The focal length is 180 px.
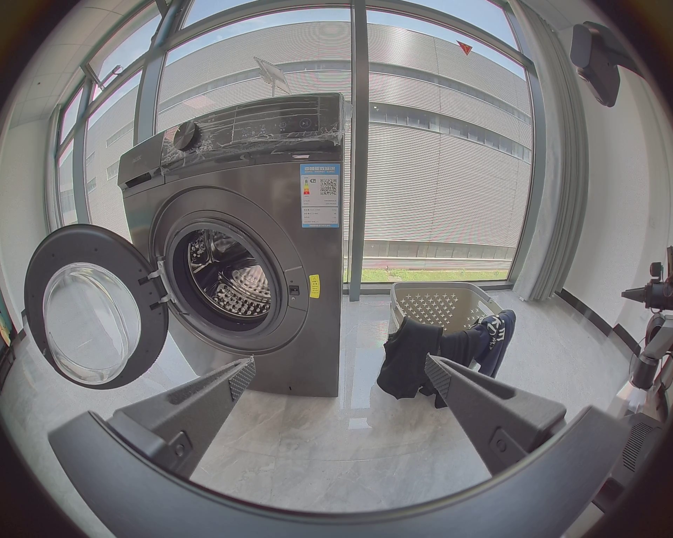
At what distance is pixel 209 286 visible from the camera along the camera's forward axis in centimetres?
61.2

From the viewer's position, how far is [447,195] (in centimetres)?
102.1

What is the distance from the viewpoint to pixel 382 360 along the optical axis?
73.8 centimetres

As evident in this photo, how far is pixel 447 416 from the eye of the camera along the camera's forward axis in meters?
0.466

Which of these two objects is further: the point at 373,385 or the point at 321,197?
the point at 373,385

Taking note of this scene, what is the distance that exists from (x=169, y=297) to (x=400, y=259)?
1.232 metres

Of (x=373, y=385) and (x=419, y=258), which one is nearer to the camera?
(x=373, y=385)

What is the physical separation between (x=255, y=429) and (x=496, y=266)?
1.916m

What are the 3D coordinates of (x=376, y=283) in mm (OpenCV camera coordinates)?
(286, 106, 1266)

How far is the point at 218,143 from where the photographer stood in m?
0.247

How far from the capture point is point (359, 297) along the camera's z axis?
1.204 metres

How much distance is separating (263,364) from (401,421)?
49.7cm

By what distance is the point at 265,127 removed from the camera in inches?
9.51

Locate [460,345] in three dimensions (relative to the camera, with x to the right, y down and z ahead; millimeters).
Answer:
(346, 216, 424)

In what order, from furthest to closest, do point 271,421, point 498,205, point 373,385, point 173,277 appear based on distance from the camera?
point 498,205 → point 373,385 → point 271,421 → point 173,277

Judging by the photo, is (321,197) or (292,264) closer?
(321,197)

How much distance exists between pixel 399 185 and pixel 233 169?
973 millimetres

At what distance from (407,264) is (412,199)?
1.482 feet

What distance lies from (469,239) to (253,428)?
1.626 meters

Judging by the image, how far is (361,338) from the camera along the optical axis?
0.869m

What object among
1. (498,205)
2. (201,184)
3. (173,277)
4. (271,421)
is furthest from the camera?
(498,205)

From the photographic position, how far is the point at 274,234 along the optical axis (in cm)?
33.3

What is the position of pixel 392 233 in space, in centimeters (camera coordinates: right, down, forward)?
(35.7, -22.8, 113.1)
